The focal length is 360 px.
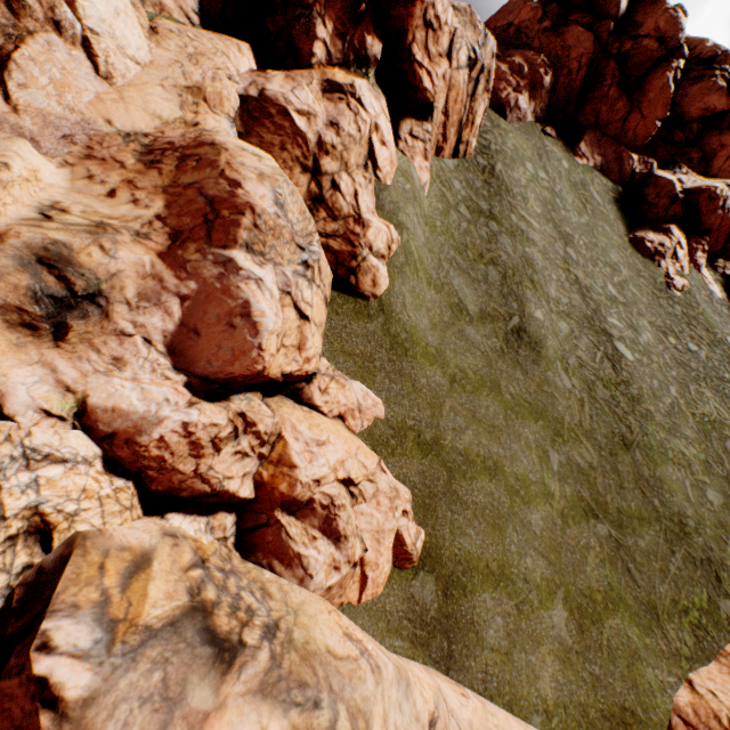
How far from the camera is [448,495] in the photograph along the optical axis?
1244cm

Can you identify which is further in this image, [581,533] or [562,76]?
[562,76]

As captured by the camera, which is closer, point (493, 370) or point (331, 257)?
point (331, 257)

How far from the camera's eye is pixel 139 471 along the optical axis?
267 inches

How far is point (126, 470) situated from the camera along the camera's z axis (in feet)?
22.2

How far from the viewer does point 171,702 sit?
16.0 ft

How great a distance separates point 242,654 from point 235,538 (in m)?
2.99

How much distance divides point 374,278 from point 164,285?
728 centimetres

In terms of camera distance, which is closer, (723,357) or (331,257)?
(331,257)

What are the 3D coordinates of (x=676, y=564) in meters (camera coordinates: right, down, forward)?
(13.67, 8.72, 15.99)

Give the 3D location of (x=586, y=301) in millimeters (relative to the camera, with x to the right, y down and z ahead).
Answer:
(13495, -3851, 22203)

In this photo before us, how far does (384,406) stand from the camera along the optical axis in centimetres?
1248

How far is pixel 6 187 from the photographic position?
22.0ft

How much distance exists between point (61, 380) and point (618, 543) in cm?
1986

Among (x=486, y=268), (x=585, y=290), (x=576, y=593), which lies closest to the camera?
(x=576, y=593)

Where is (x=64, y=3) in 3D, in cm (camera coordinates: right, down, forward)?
(-677, -814, 823)

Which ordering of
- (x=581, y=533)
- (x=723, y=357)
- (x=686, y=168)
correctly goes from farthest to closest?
(x=686, y=168) → (x=723, y=357) → (x=581, y=533)

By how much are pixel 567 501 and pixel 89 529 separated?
16471 millimetres

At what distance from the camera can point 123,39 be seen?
936 cm

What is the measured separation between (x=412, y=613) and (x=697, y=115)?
52.4 meters

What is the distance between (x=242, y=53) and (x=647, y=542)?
2564 cm

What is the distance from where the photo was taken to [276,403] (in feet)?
30.8

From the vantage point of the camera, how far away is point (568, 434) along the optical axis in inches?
679
